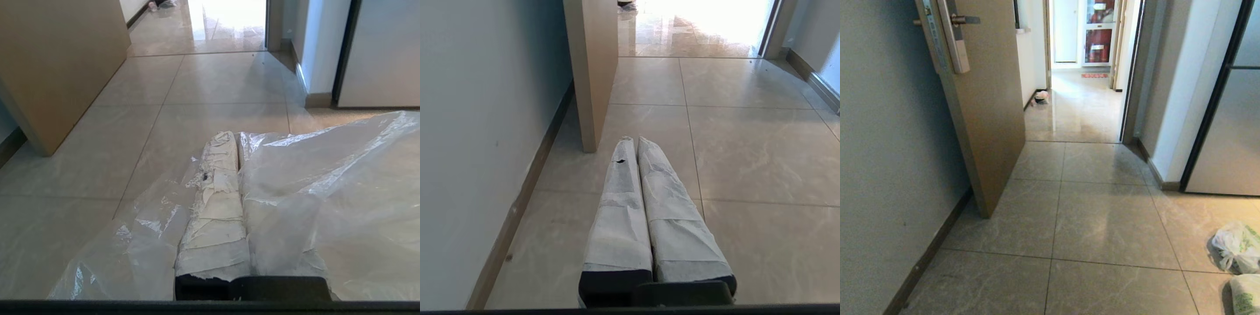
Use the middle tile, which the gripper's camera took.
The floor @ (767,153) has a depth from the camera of 118.3 cm.
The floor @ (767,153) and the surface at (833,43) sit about 76.1 cm from each other.
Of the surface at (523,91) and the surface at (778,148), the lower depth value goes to the surface at (523,91).
